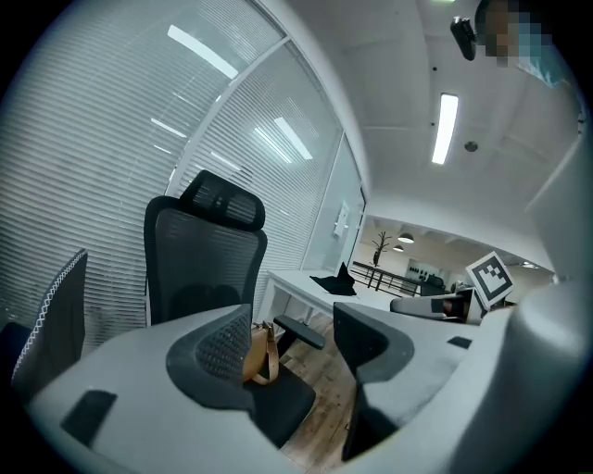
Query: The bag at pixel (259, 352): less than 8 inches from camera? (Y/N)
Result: N
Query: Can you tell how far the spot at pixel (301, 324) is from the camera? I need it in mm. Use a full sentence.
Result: The distance from the camera to the spot at pixel (301, 324) is 588 millimetres.
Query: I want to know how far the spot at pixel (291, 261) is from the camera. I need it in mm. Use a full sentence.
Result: The camera is separated from the spot at pixel (291, 261) by 1155 millimetres.
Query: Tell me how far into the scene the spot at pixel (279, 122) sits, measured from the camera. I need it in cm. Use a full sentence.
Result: The spot at pixel (279, 122) sits 71.9 centimetres from the camera.
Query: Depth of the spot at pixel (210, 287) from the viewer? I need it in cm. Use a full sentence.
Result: The spot at pixel (210, 287) is at a depth of 47.5 centimetres.
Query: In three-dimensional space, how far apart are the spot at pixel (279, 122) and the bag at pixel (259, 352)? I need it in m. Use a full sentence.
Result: The actual distance between the spot at pixel (279, 122) and the bag at pixel (259, 352) is close to 1.164 metres.
